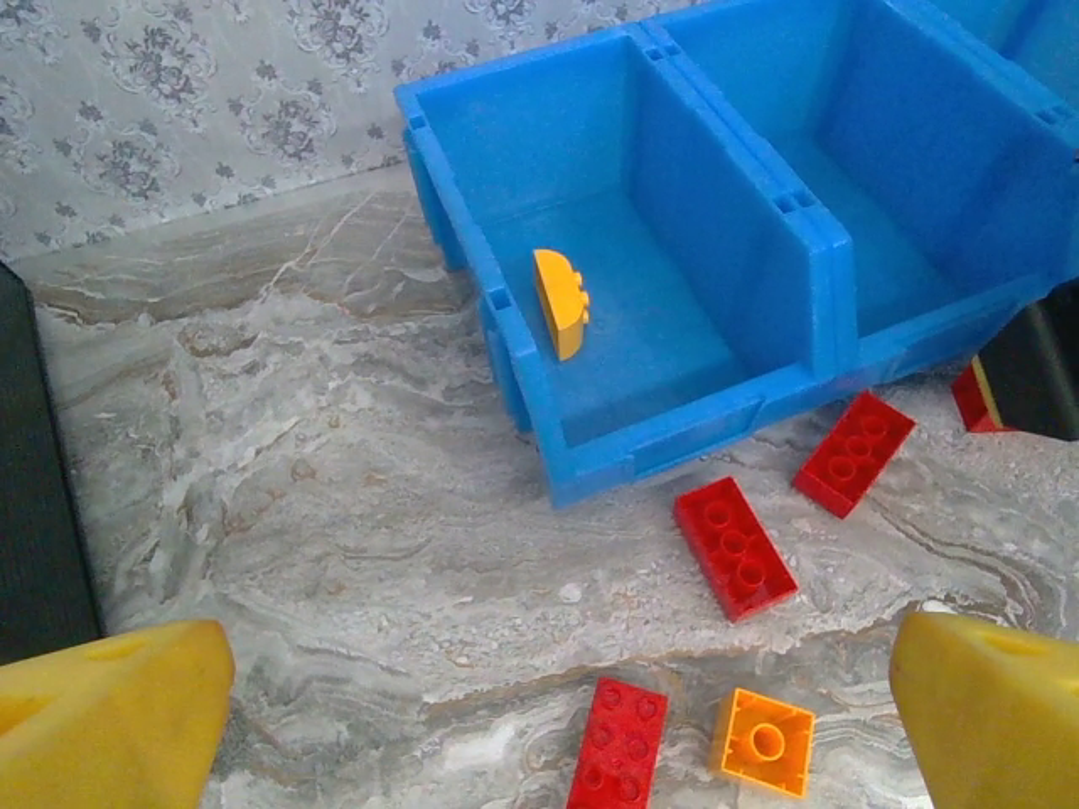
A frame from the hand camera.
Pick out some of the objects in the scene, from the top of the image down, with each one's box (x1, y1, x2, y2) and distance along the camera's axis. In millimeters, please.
- blue plastic bin: [398, 0, 1079, 506]; 314 mm
- orange toy brick: [533, 249, 590, 361]; 384 mm
- black plastic object: [0, 265, 103, 664]; 288 mm
- black plastic object: [978, 281, 1079, 442]; 280 mm
- red toy brick: [794, 393, 915, 519]; 348 mm
- red toy brick: [674, 477, 797, 622]; 317 mm
- red toy brick: [566, 678, 668, 809]; 280 mm
- orange toy brick: [710, 688, 814, 797]; 265 mm

